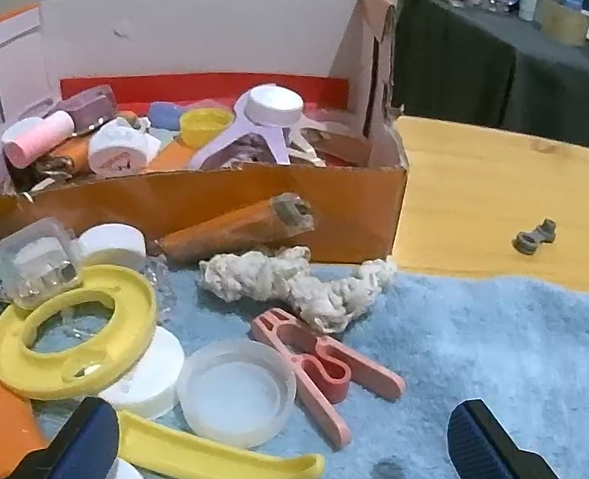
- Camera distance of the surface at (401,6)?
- approximately 109.8 cm
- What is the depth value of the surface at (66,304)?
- approximately 17.1 cm
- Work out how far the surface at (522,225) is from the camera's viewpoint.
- approximately 26.8 cm
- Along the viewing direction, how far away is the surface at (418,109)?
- approximately 100.2 cm
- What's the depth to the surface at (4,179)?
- approximately 23.7 cm
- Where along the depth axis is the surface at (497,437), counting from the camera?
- approximately 8.6 cm
